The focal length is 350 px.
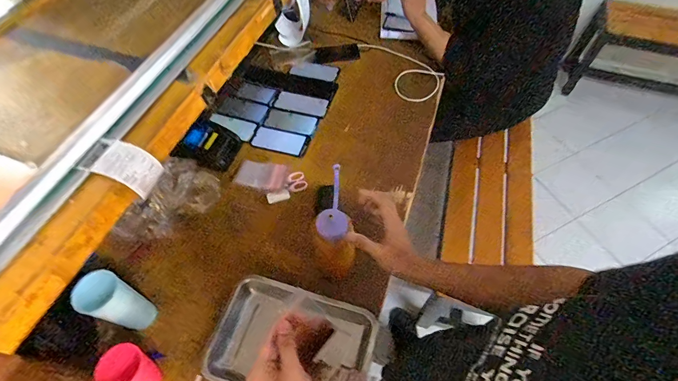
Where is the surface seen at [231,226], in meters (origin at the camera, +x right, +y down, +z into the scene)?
(-0.278, 0.093, 0.896)

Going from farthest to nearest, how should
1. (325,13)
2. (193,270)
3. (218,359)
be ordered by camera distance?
1. (325,13)
2. (193,270)
3. (218,359)

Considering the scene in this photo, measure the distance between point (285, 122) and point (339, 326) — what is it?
60.6 cm

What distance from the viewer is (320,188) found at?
0.925 metres

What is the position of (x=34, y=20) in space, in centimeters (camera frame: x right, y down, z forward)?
(-57.1, -32.0, 64.9)

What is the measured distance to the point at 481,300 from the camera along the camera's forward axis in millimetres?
498

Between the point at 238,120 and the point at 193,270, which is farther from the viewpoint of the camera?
the point at 238,120

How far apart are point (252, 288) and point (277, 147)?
0.427 meters

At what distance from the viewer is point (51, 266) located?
407 mm

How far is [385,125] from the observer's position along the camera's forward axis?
106.0 cm

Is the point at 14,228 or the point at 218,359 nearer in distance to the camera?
the point at 14,228

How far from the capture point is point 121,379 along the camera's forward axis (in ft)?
1.919

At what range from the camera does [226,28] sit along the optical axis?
62.5 cm

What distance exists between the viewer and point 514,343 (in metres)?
0.290

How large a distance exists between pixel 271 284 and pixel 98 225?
0.374 m

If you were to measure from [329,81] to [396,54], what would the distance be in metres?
0.275

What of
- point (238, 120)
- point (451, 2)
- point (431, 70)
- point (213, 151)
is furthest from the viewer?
point (451, 2)

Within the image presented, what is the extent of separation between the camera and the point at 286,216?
919 millimetres

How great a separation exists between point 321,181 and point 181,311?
18.20 inches

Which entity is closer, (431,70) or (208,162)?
(208,162)

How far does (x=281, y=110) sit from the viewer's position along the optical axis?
1066mm

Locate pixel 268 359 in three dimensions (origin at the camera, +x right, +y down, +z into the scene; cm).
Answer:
(-8.1, 19.4, 39.7)

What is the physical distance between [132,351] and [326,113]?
2.477ft
